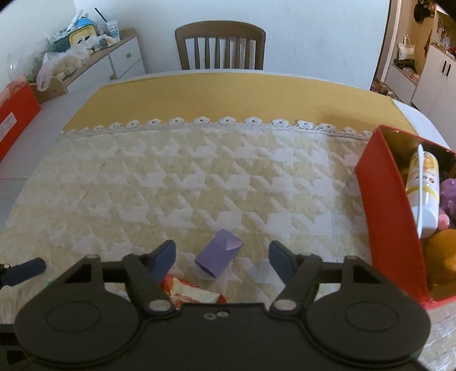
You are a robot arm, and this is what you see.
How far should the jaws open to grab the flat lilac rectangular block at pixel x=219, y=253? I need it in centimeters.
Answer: Around 2.3 centimeters across.
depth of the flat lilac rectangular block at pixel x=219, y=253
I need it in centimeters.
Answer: 16.1 centimeters, roughly.
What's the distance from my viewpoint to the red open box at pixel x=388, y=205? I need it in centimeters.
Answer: I'd estimate 14.3 centimeters.
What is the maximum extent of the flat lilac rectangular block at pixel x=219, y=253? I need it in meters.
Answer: I'd say 0.038 meters.
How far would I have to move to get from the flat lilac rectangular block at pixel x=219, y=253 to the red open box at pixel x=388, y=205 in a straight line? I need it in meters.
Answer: Roughly 0.151 meters.
